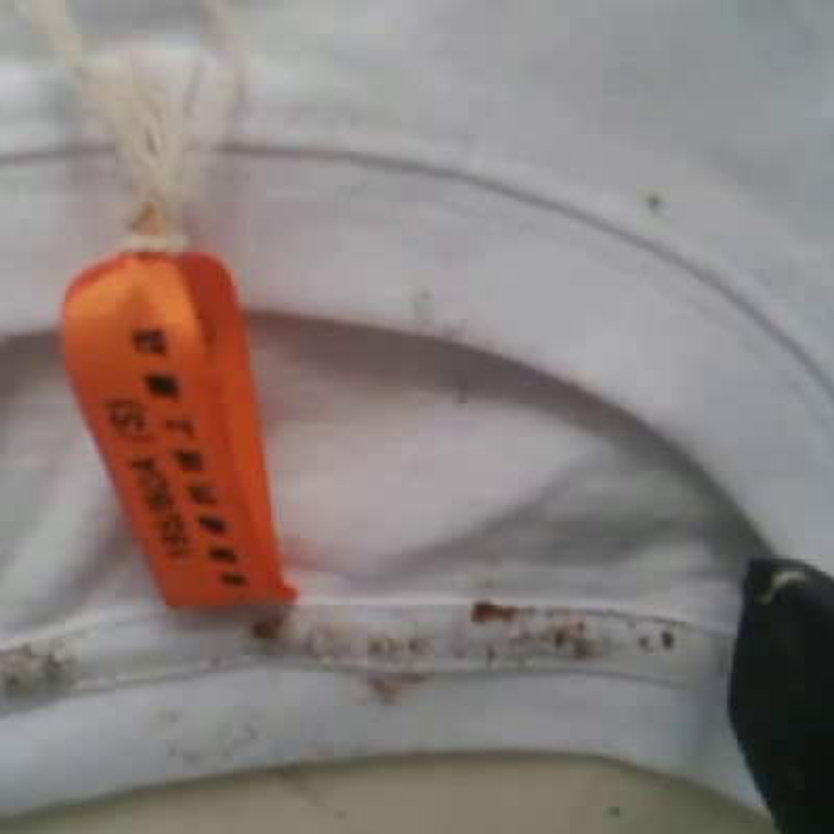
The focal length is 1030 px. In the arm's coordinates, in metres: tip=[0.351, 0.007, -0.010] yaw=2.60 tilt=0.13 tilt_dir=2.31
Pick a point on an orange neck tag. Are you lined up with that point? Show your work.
Orange neck tag: pixel (177, 425)
Going straight down, the gripper lands at: (332, 574)
Error right in the image ~ -0.017 m
Error up in the image ~ 0.030 m
Image right, in the arm's axes = (cos(yaw), sin(yaw)) = (cos(2.60), sin(2.60)) = (-0.857, 0.516)
Image up, in the arm's axes = (-sin(yaw), cos(yaw)) = (-0.516, -0.857)
Move = error right * image right + error up * image up = -0.017 * (-0.857, 0.516) + 0.030 * (-0.516, -0.857) = (-0.001, -0.034) m
New position = tip + move = (0.351, 0.007) + (-0.001, -0.034) = (0.350, -0.027) m
Distance to move = sqrt((-0.001)**2 + (-0.034)**2) = 0.034 m
Lined up (within 0.02 m)? 0.034 >= 0.02, so no
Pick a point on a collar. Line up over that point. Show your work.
Collar: pixel (503, 639)
Going straight down, the gripper lands at: (332, 574)
Error right in the image ~ 0.023 m
Error up in the image ~ -0.013 m
Image right, in the arm's axes = (cos(yaw), sin(yaw)) = (cos(2.60), sin(2.60)) = (-0.857, 0.516)
Image up, in the arm's axes = (-sin(yaw), cos(yaw)) = (-0.516, -0.857)
Move = error right * image right + error up * image up = 0.023 * (-0.857, 0.516) + (-0.013) * (-0.516, -0.857) = (-0.013, 0.023) m
New position = tip + move = (0.351, 0.007) + (-0.013, 0.023) = (0.338, 0.030) m
Distance to move = sqrt((-0.013)**2 + 0.023**2) = 0.026 m
Lined up to begin with (within 0.02 m)? 0.026 >= 0.02, so no
